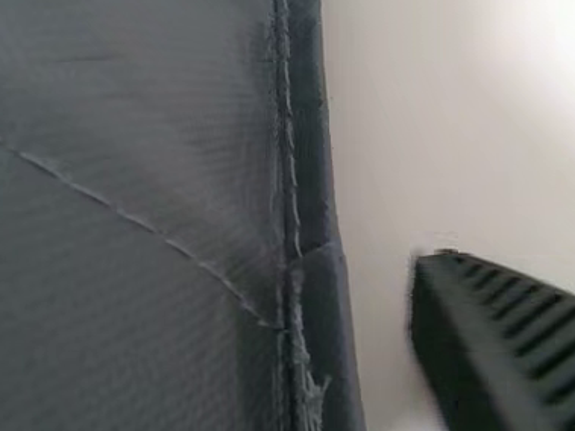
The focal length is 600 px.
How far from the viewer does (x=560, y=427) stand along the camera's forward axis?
2.83 inches

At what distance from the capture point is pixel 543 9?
5.84 inches

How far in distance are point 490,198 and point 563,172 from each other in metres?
0.016

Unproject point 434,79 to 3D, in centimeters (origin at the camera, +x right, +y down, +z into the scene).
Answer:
(3.8, -3.5, 15.6)

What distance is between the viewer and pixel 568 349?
0.085 metres

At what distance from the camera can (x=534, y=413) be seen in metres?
0.075

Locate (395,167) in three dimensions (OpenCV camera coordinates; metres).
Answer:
(0.027, -0.012, 0.153)

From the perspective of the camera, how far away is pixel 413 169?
0.493ft

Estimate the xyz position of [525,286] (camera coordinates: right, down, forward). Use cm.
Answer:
(4.0, 1.2, 10.2)

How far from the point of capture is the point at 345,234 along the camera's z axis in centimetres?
15.3

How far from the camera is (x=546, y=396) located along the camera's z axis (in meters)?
0.077

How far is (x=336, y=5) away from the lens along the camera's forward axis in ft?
0.593

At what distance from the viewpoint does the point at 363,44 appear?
0.561 ft
